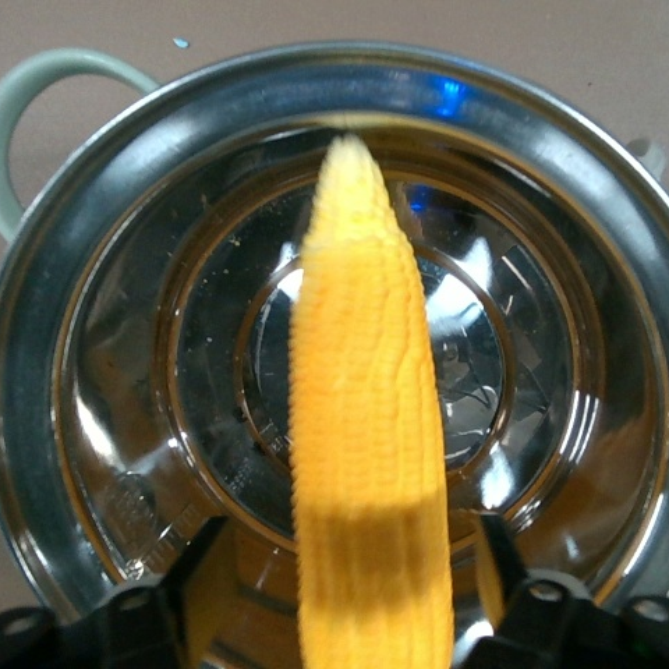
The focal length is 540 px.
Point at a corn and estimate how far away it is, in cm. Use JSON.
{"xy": [365, 418], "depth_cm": 16.9}
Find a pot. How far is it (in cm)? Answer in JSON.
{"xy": [133, 354], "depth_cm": 20.9}
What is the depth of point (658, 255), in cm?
15.3
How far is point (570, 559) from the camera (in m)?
0.205
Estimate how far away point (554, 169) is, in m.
0.152
